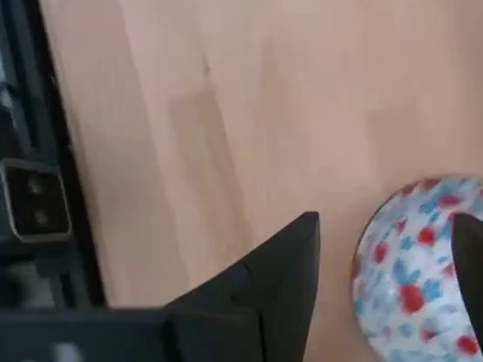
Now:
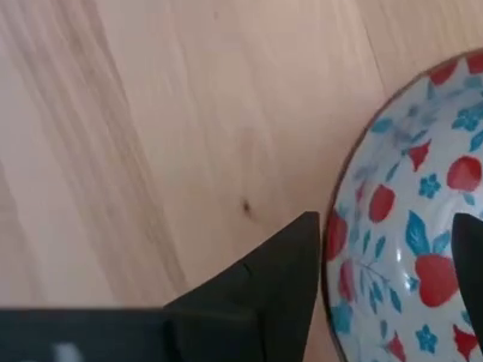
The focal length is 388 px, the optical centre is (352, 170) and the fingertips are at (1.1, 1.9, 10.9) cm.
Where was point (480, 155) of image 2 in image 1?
[435, 226]
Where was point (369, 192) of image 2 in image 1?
[374, 246]
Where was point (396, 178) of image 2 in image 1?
[388, 238]
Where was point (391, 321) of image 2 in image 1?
[384, 319]
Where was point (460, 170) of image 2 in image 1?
[425, 234]
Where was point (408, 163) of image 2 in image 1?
[394, 231]
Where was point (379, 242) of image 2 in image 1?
[379, 274]
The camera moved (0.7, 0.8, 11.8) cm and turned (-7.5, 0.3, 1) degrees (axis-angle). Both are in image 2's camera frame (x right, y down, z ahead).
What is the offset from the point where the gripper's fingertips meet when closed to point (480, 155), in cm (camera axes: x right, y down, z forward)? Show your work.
Same point in image 1: (435, 226)
Lens distortion: small
Corrected for the turn = (435, 226) rotated by (7.5, -0.3, -1) degrees = (433, 173)
Parallax in x = 433 - 480 = -47 px
Pixels from centre = 433 - 352 = 81 px
Depth = (focal length * move right - pixels from centre * move ahead) / parallax = (388 * 0.7 - 81 * 11.8) / (-47) = (271.6 - 955.8) / (-47) = -684.2 / (-47) = 14.6 cm
Right of the camera = (x - centre x) * depth / focal length = (480 - 352) * 14.6 / 388 = 4.8 cm
Down from the camera = (y - centre y) * depth / focal length = (155 - 170) * 14.6 / 388 = -0.6 cm
From the fingertips = (right, down, depth) - fingertips = (4.8, -0.6, 14.6) - (1.1, 1.9, 10.9) = (3.7, -2.5, 3.7) cm
Between the fingers? no
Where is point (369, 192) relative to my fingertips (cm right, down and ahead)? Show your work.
Same point in image 1: (374, 246)
Lens distortion: small
Corrected for the turn = (374, 246) rotated by (7.5, -0.3, -1) degrees = (372, 194)
Parallax in x = 372 - 369 = 3 px, too small to triangulate
Estimated depth ≈ 12.6 cm
Right of the camera = (x - centre x) * depth / focal length = (369 - 352) * 12.6 / 388 = 0.6 cm
Down from the camera = (y - centre y) * depth / focal length = (192 - 170) * 12.6 / 388 = 0.7 cm
From the fingertips = (right, down, depth) - fingertips = (0.6, 0.7, 12.6) - (1.1, 1.9, 10.9) = (-0.5, -1.2, 1.7) cm
Between the fingers? no
